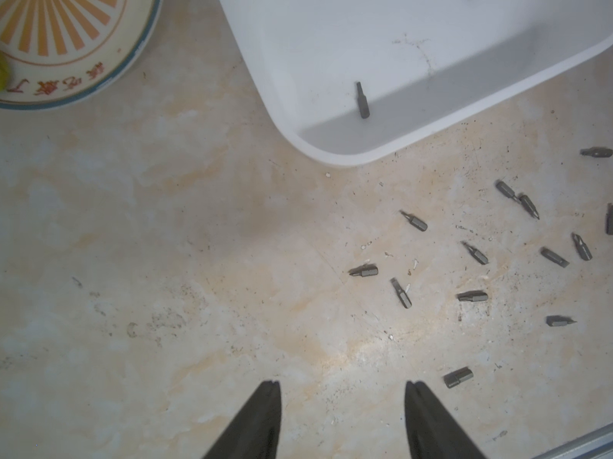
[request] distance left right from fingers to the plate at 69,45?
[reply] The side-to-side move that centers the gripper on the plate at 69,45 is 19.2 centimeters left.
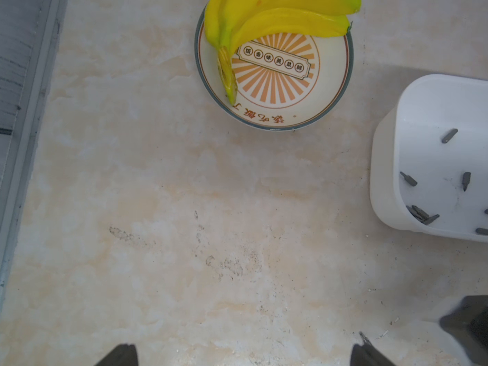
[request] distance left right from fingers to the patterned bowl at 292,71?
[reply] The side-to-side move that centers the gripper on the patterned bowl is 7.8 centimeters right.
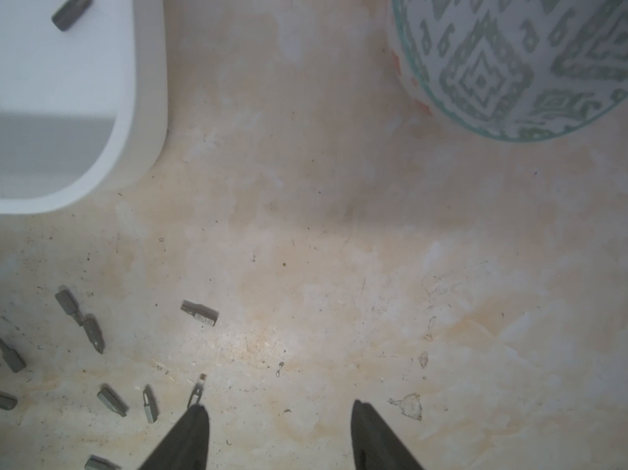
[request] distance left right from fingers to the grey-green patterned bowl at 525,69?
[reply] The side-to-side move that centers the gripper on the grey-green patterned bowl is 12.6 centimeters right.
